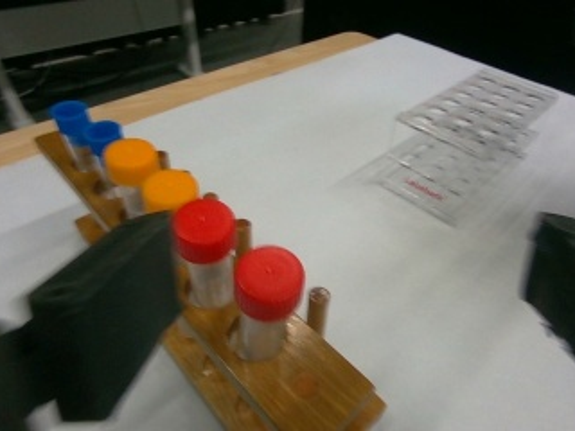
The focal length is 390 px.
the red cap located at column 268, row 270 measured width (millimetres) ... 20
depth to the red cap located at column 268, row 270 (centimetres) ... 12
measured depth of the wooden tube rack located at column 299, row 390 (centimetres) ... 14
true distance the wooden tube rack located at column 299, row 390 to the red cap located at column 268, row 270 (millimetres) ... 48
